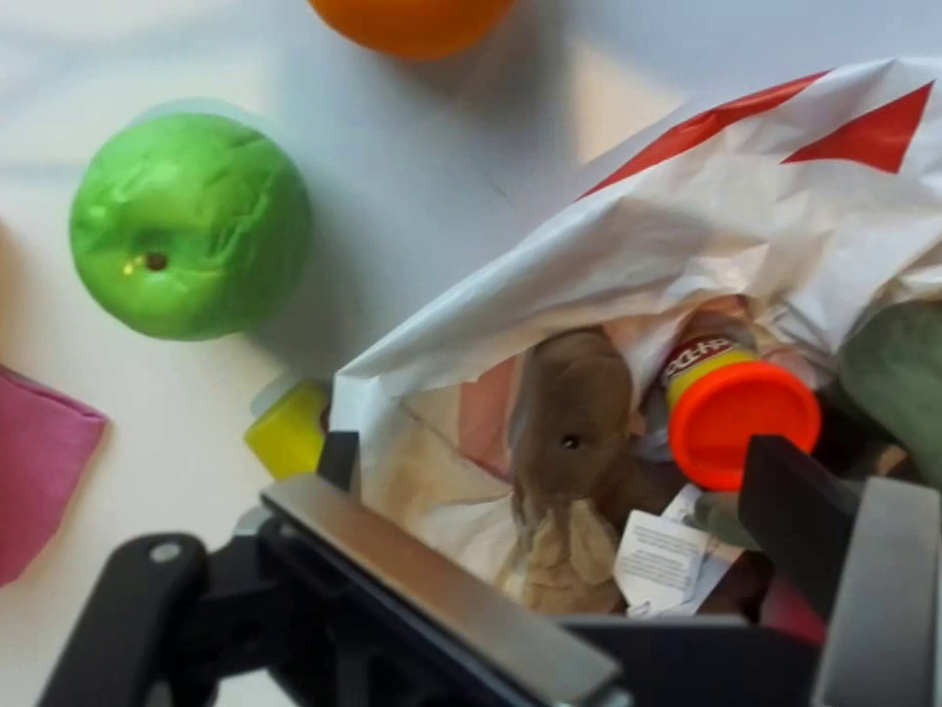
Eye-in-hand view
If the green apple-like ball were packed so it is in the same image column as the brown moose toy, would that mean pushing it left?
no
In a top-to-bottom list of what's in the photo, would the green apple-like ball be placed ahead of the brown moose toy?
yes
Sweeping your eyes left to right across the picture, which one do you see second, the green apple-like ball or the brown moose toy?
the brown moose toy
